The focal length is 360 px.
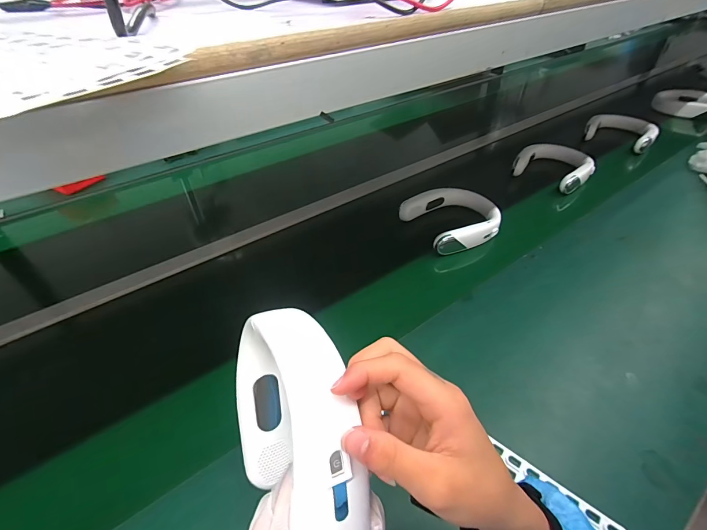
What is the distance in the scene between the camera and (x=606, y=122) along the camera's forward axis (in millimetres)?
1227

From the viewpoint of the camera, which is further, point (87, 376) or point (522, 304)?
point (87, 376)

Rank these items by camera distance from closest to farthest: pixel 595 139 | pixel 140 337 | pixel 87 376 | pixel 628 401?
pixel 628 401
pixel 87 376
pixel 140 337
pixel 595 139

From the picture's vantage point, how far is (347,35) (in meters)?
0.259

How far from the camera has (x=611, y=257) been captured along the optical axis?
0.749 m

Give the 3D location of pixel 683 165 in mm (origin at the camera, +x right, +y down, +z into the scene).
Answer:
(982, -295, 1060)

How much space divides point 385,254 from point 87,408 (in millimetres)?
707

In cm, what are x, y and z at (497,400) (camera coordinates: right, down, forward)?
(20.8, 19.6, 51.5)

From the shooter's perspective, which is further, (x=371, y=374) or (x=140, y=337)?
(x=140, y=337)

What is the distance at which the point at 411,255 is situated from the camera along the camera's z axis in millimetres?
907

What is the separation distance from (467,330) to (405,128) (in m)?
1.333

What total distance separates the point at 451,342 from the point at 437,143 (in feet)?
4.475

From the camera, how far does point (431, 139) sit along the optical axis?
69.13 inches

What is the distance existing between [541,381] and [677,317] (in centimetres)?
29.2

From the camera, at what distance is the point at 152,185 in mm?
1094

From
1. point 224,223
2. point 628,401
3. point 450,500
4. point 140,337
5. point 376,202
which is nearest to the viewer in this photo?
point 450,500

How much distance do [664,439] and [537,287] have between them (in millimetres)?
279

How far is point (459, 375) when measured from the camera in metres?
0.548

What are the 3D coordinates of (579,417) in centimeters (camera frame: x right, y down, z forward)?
(31.4, 21.2, 49.6)

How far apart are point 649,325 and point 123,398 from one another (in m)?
0.986

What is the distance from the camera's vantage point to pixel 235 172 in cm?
125.1

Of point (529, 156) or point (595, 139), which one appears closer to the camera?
point (529, 156)

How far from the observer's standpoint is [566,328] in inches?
23.19
